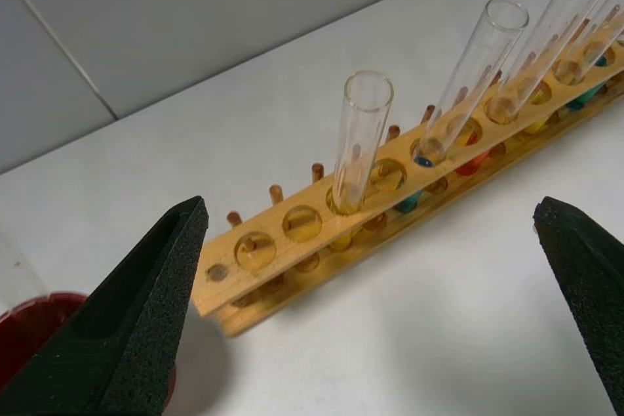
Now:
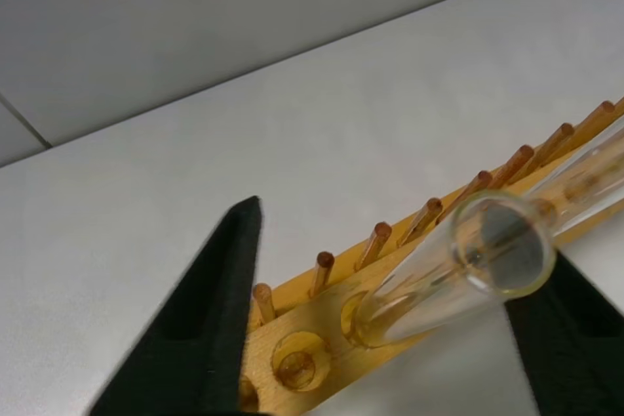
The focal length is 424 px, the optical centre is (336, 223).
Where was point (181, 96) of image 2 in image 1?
[210, 75]
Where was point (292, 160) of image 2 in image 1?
[297, 117]
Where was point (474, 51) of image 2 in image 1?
[442, 22]
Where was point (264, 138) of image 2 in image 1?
[275, 102]
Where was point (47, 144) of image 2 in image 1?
[115, 117]
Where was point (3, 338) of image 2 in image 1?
[99, 251]
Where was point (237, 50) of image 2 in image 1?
[250, 36]
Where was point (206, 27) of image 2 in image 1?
[226, 20]
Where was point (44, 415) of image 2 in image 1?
hidden
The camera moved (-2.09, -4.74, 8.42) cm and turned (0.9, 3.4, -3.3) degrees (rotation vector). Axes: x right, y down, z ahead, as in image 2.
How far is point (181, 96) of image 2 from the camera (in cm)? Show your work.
In image 1: (210, 75)
Lens distortion: small
Without the rotation = (210, 75) rotated by (-0.9, -3.4, 3.3) degrees = (192, 72)
Parallax in y = 72 - 96 = -24 px
Pixels from centre = 72 - 223 = -151 px
Depth = (focal length · move down - pixels from centre · move ahead) / parallax = (424 · (-4.74) - (-151) · 8.42) / (-24) = (-2009.76 - (-1271.42)) / (-24) = -738.34 / (-24) = 30.8 cm
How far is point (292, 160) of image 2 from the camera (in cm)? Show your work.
In image 1: (297, 117)
Lens distortion: small
Without the rotation = (297, 117) rotated by (-0.9, -3.4, 3.3) degrees = (278, 121)
Parallax in y = 121 - 160 = -39 px
Pixels from centre = 121 - 223 = -102 px
Depth = (focal length · move down - pixels from centre · move ahead) / parallax = (424 · (-4.74) - (-102) · 8.42) / (-39) = (-2009.76 - (-858.84)) / (-39) = -1150.92 / (-39) = 29.5 cm
